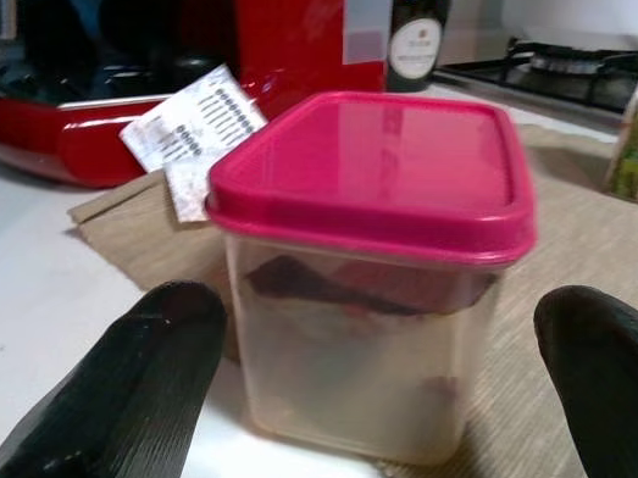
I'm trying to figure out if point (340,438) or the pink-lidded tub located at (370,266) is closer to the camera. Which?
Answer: the pink-lidded tub located at (370,266)
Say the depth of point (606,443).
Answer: 7.4 cm
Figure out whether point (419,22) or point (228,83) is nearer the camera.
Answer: point (228,83)
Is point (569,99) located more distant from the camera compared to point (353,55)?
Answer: yes
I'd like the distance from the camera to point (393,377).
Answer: 10.6 cm
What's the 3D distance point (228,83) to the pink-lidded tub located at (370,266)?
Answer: 22.9 cm
